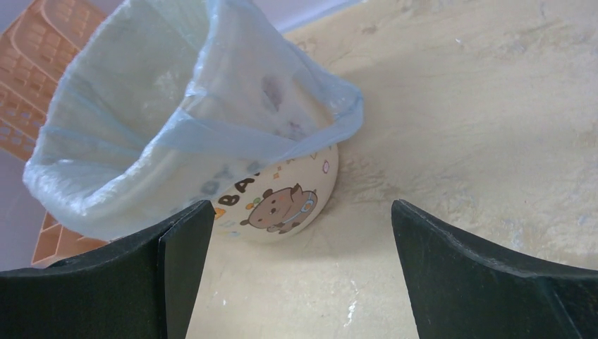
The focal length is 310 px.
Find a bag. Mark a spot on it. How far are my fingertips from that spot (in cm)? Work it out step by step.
Where the fingertips would meet: at (301, 206), depth ≈ 15.0 cm
Bag: at (141, 162), depth ≈ 20.4 cm
Ahead = object depth - fingertip depth = 20.4 - 15.0 = 5.4 cm
Right of the fingertips ≈ -10.8 cm
Down from the fingertips ≈ -2.3 cm
Straight-line distance = √(ahead² + right² + down²) = √(5.4² + (-10.8)² + (-2.3)²) = 12.3 cm
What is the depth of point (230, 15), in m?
0.225
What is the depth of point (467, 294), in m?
0.081
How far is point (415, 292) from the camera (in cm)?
12.0
